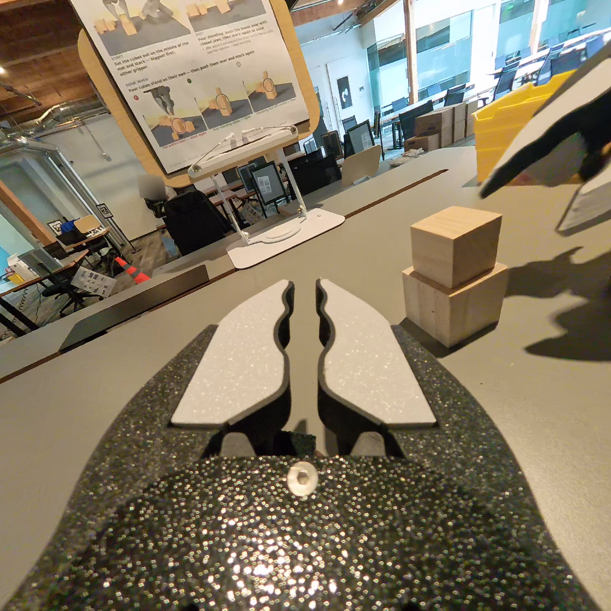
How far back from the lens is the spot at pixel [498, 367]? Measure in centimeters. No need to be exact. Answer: 18 cm.
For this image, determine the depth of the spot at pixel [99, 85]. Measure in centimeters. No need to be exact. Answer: 39 cm.
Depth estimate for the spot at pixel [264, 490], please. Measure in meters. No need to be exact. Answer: 0.05 m.
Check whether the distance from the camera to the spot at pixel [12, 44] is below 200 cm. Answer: No.
